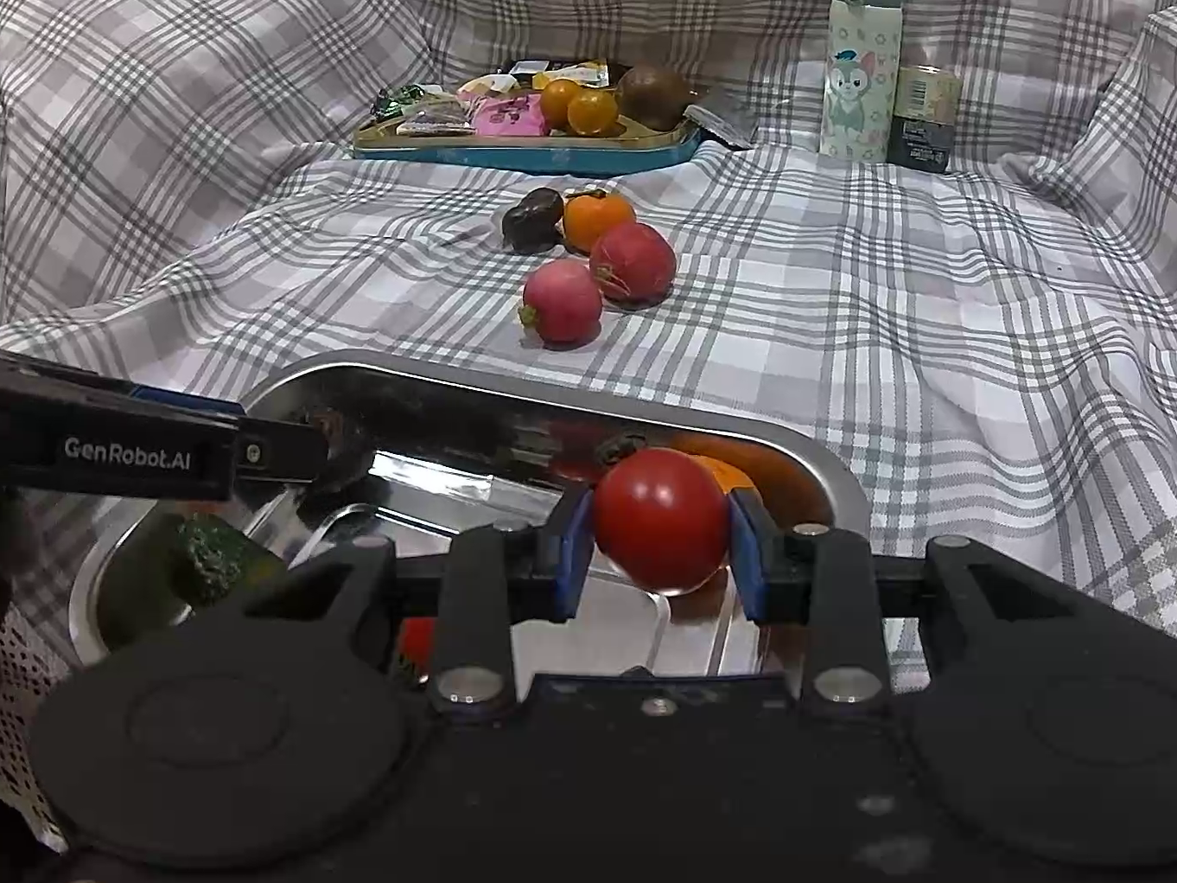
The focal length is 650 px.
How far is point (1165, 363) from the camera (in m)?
0.277
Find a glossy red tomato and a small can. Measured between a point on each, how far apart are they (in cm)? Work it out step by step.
Glossy red tomato: at (662, 518), depth ≈ 12.4 cm
Small can: at (926, 92), depth ≈ 48.9 cm
Difference in the image plane ≈ 33.6 cm
Depth difference = 48.9 - 12.4 = 36.5 cm
Distance = sqrt(difference in the image plane^2 + depth difference^2) = sqrt(33.6^2 + 36.5^2) = 49.6 cm
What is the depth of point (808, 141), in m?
0.581
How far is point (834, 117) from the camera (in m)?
0.526
